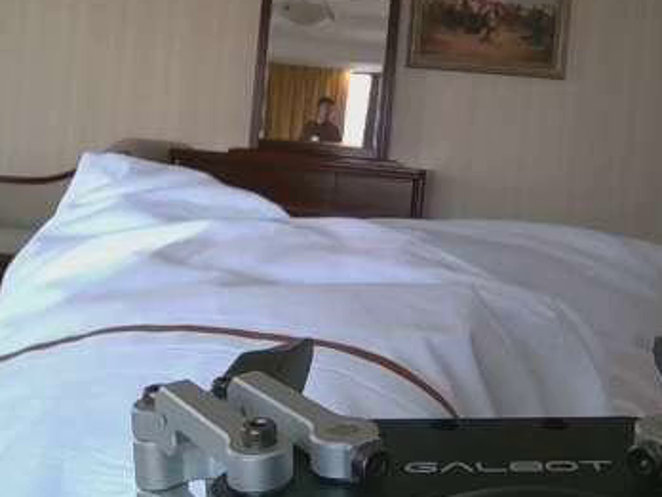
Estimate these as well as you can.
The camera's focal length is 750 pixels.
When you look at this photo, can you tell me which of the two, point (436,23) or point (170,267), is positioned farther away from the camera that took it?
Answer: point (436,23)
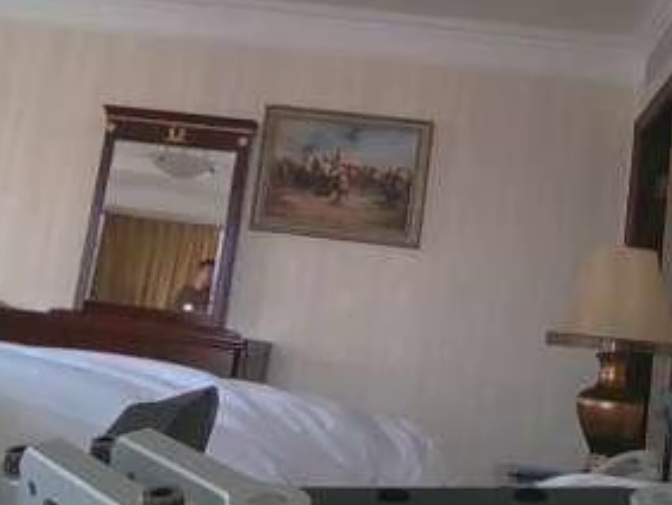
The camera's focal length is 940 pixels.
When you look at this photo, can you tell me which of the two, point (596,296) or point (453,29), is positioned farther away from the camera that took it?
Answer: point (453,29)
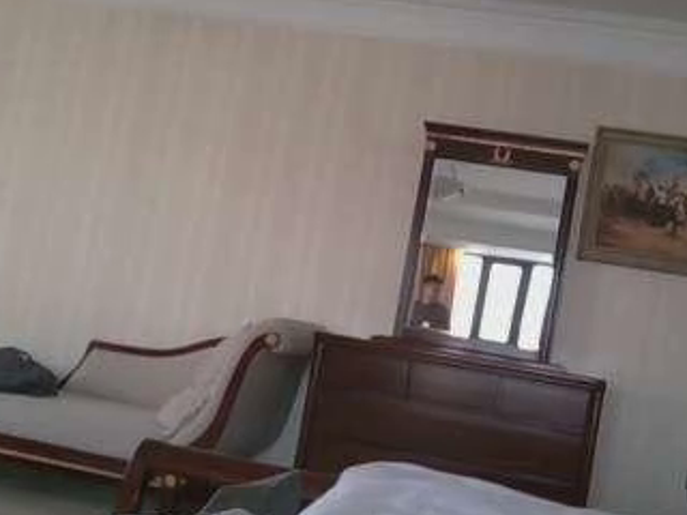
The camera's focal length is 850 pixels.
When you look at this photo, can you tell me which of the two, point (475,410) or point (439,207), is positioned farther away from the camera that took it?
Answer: point (439,207)
